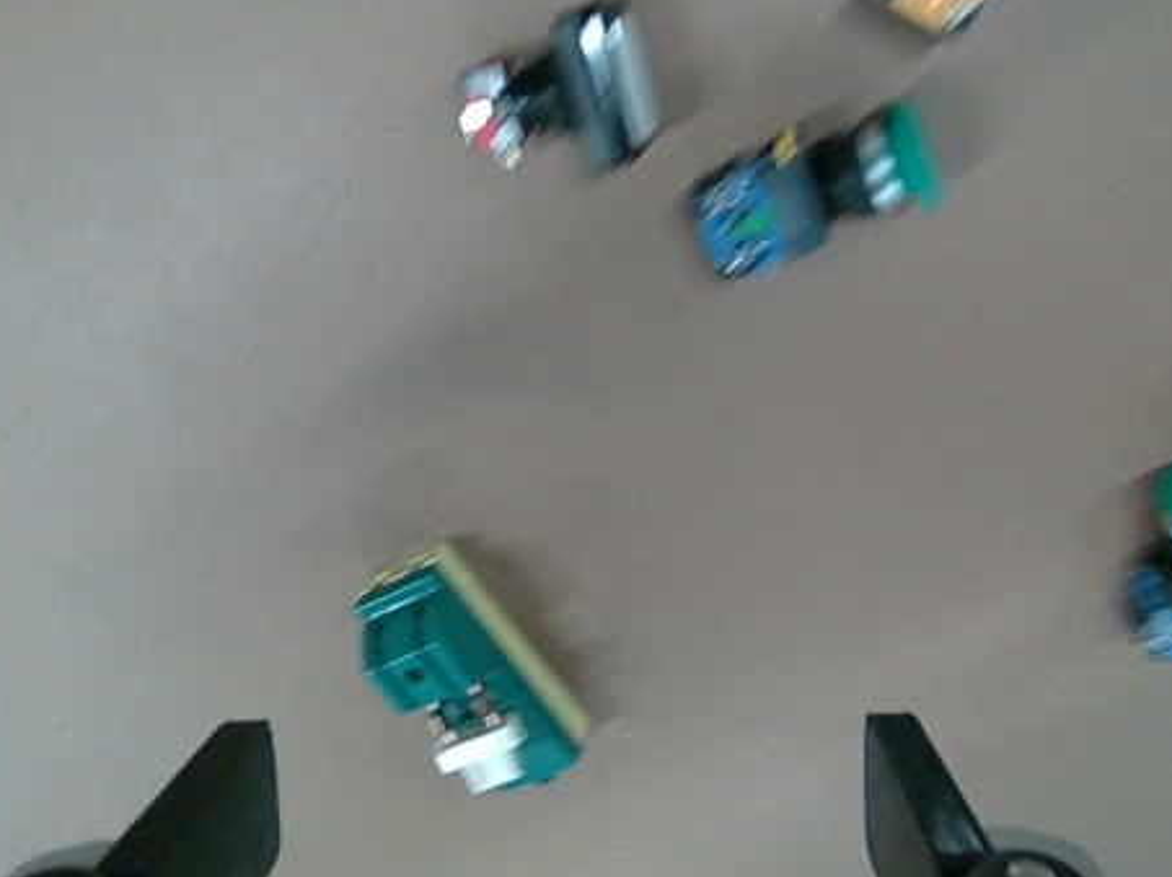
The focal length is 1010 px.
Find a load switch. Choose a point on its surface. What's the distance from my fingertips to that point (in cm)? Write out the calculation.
Where the fingertips would meet: pixel (571, 733), depth ≈ 16.4 cm
Load switch: pixel (466, 671), depth ≈ 41.7 cm
Forward = object depth - fingertip depth = 41.7 - 16.4 = 25.3 cm
Right of the fingertips ≈ -6.0 cm
Down from the fingertips ≈ 6.6 cm
Straight-line distance = √(forward² + right² + down²) = √(25.3² + (-6.0)² + 6.6²) = 26.8 cm
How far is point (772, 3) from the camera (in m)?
0.328
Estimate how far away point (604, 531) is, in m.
0.430
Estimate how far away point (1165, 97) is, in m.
0.328
